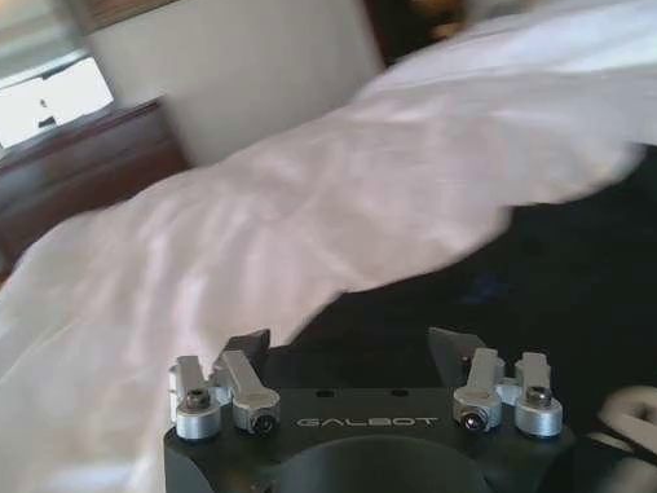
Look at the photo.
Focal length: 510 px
Question: the camera and the surface at [277, 54] less than 200 cm apart? Answer in JSON.
Answer: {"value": false}

Question: the camera and the surface at [647, 485] less than 9 cm apart? Answer in JSON.
Answer: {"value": false}

Question: the camera and the surface at [325, 375] less than 20 cm apart? Answer in JSON.
Answer: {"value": false}

Question: the camera and the surface at [198, 211] less than 60 cm apart? Answer in JSON.
Answer: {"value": false}

